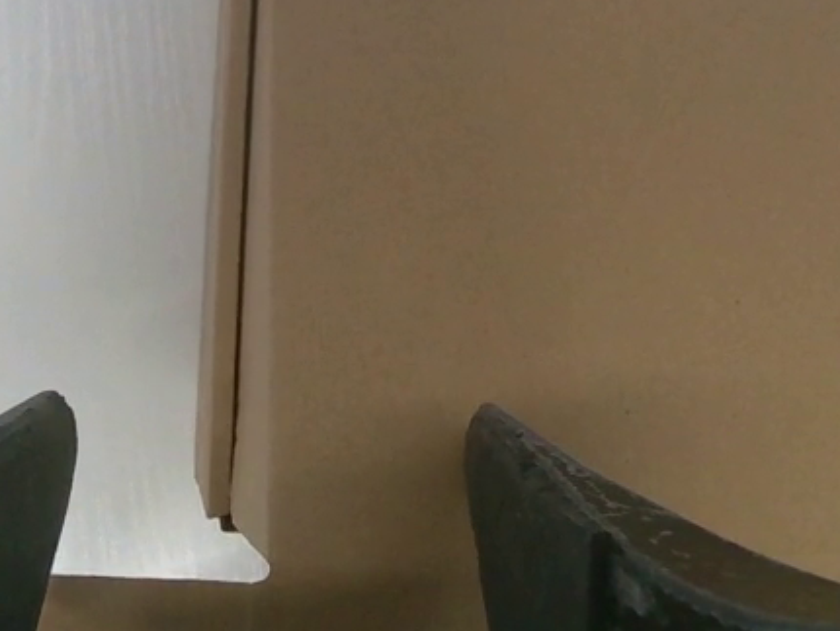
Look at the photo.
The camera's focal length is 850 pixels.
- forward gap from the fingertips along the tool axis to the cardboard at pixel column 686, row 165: 5.4 cm
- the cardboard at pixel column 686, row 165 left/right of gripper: Right
